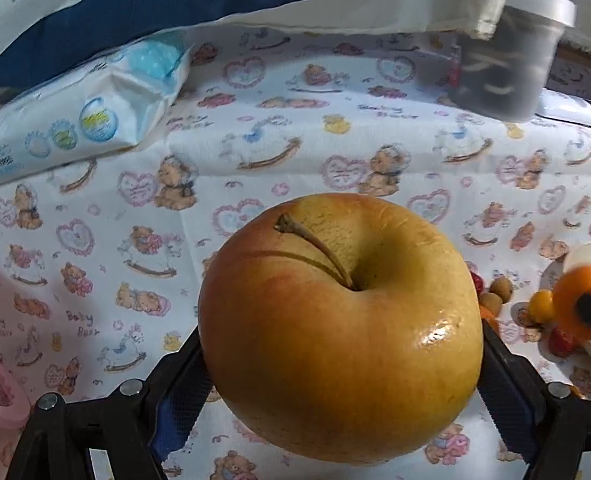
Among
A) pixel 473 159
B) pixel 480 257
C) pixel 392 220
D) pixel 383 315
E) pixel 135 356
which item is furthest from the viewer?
pixel 480 257

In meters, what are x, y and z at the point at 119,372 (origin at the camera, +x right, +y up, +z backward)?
(-0.141, -0.103, -0.219)

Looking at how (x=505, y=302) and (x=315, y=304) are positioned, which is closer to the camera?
(x=315, y=304)

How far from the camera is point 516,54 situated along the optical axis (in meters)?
0.162

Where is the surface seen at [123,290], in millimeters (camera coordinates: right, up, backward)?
(-140, -41, -240)

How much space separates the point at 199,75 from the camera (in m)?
0.251

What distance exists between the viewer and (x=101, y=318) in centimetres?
25.1

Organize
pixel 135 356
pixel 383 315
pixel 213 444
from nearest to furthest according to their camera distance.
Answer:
pixel 383 315 → pixel 213 444 → pixel 135 356

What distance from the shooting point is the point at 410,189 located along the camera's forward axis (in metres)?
0.212

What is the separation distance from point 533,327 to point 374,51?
0.286 m

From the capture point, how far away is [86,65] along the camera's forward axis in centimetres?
16.1

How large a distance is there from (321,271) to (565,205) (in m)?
0.294

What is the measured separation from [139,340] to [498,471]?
0.280 meters

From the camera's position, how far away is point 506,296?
231mm

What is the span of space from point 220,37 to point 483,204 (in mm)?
274

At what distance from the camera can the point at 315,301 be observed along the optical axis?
7.3 cm

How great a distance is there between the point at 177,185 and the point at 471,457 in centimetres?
25.2

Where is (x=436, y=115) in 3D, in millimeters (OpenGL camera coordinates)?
(94, 85, -198)

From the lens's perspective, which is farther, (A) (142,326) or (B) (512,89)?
(A) (142,326)

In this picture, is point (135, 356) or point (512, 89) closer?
point (512, 89)

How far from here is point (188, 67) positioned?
23.2 centimetres

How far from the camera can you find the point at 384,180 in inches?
8.13

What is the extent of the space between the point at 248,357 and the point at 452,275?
5.5 cm
